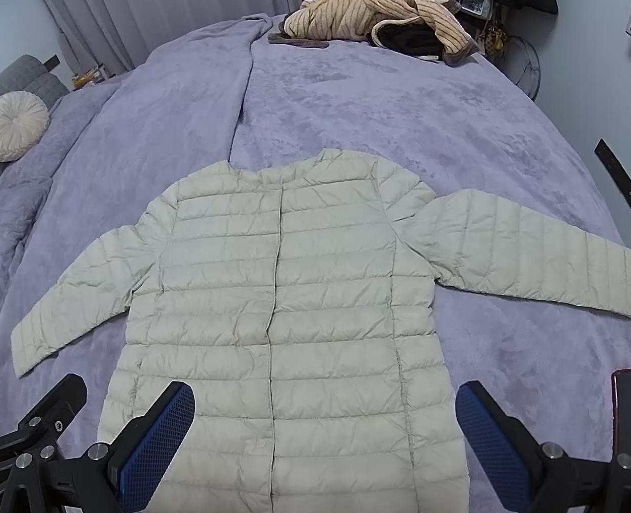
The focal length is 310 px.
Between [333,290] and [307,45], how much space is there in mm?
900

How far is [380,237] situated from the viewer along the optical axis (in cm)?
42.2

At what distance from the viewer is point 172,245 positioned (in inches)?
17.99

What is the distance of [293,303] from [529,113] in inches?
27.99

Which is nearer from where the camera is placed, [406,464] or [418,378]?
[406,464]

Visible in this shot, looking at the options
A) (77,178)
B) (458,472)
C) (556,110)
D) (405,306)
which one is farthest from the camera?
(556,110)

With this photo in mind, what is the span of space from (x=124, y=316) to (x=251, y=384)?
258 millimetres

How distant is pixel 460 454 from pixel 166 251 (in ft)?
1.594

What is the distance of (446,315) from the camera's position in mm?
369

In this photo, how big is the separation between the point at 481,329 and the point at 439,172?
28.0 centimetres

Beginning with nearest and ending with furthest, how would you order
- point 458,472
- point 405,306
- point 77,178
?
point 458,472
point 405,306
point 77,178

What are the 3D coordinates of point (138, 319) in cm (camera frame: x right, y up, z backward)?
(-25.2, -8.2, -38.3)

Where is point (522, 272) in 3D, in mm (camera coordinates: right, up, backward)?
(285, -13, -360)

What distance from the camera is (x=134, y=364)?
0.335 metres

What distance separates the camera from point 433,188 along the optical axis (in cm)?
48.0

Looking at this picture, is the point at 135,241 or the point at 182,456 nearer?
the point at 182,456

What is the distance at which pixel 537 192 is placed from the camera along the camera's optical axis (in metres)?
0.439

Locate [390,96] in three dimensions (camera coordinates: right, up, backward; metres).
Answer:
(0.169, 0.378, -0.642)

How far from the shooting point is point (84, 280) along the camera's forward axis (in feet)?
1.441

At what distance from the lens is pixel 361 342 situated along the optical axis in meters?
0.338

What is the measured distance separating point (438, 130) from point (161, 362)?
62.0 centimetres

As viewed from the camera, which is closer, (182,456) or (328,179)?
(182,456)

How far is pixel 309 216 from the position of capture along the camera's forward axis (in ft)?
1.513
